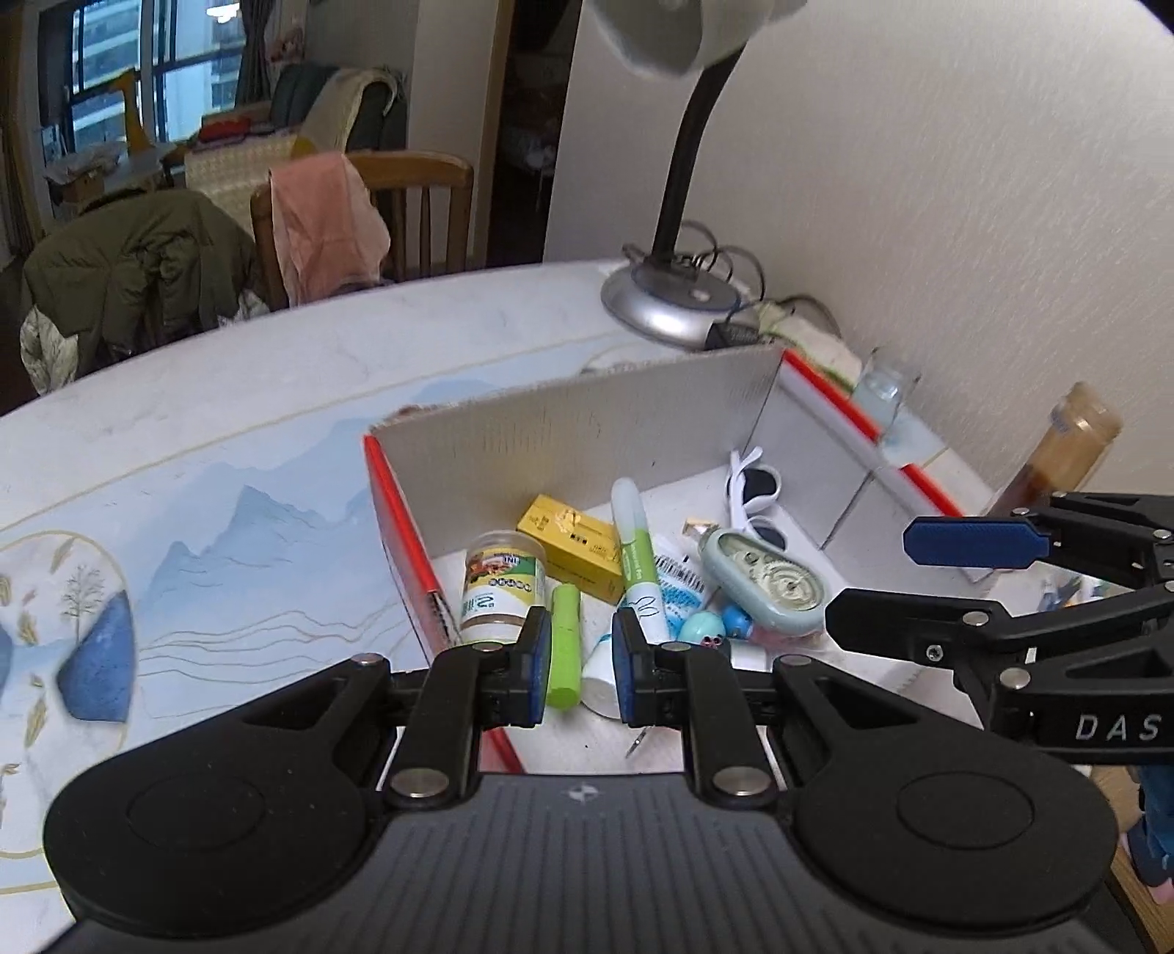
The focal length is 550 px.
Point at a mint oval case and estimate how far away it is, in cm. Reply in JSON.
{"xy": [771, 580], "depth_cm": 29.3}
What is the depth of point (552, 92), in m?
3.251
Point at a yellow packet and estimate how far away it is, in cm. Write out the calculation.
Pixel: (573, 547)
Edge pixels: (559, 581), (587, 515)
Apparent span = √((587 - 559)² + (581 - 515)²) = 72 px
True span ≈ 4.2 cm
Depth = focal length × true span / apparent span = 550 × 4.2 / 72 = 32.1 cm
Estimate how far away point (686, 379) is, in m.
0.336
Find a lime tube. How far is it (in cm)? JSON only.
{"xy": [566, 646], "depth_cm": 26.9}
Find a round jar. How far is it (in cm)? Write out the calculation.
Pixel: (500, 584)
Edge pixels: (463, 587), (545, 587)
Apparent span = 545 - 463 = 82 px
True span ≈ 4.3 cm
Depth = focal length × true span / apparent span = 550 × 4.3 / 82 = 28.8 cm
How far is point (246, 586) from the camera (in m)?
0.292
